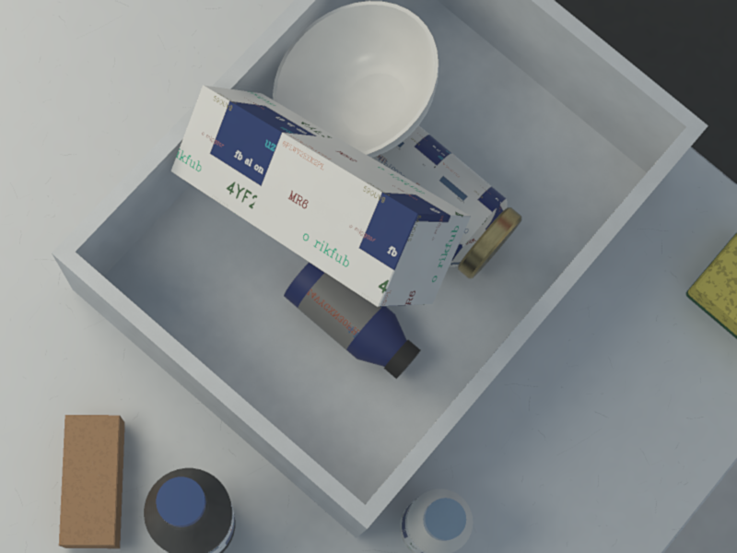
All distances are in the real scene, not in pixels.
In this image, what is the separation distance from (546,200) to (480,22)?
0.522 feet

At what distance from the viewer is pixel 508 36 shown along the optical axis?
1193 millimetres

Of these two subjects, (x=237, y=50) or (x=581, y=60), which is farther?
(x=237, y=50)

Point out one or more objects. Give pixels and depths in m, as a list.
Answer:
- box (92,481): 1.082 m

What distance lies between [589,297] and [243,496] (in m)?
0.32

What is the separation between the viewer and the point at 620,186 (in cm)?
120.8

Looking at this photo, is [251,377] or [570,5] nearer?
[251,377]

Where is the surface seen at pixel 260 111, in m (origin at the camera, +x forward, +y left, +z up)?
(1.047, 0.078, 0.119)

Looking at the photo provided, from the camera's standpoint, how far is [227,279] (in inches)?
45.91

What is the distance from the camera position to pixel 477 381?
1.04 m

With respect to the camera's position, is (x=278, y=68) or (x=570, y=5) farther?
(x=570, y=5)

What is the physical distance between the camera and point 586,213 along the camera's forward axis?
47.28 inches

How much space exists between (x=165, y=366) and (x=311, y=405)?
4.76 inches

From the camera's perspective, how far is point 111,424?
1.09m

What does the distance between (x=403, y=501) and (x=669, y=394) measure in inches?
9.21

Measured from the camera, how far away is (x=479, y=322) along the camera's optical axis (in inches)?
46.18

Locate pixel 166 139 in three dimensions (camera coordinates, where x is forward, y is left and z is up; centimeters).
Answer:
(106.7, 14.9, 10.1)

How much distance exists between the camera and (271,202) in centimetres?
102.0
